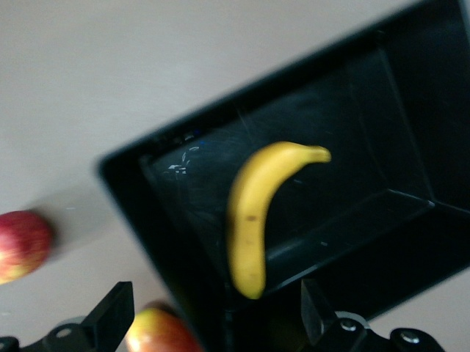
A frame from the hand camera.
**Question:** Which half of the photo should I crop off to keep the apple at (25,232), left or right?
**Answer:** right

**Question:** Which way should the wrist camera pan, right or left, to bring the apple at (25,232) to the middle of the image?
**Answer:** left

